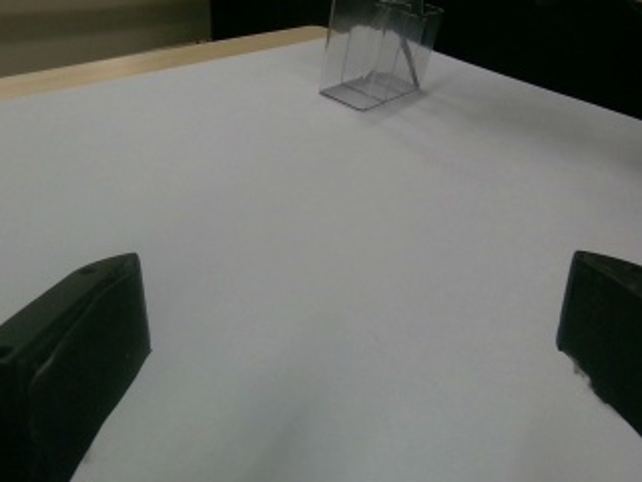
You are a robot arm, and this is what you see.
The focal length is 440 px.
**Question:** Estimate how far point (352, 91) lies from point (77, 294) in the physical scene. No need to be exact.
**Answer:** about 40 cm

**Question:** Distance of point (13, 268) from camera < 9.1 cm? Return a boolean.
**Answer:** false

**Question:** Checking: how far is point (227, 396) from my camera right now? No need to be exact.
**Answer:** about 18 cm

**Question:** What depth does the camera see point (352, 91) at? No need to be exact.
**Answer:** about 43 cm

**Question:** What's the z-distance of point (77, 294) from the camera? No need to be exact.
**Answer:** about 7 cm

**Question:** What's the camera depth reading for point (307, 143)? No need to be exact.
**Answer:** about 36 cm

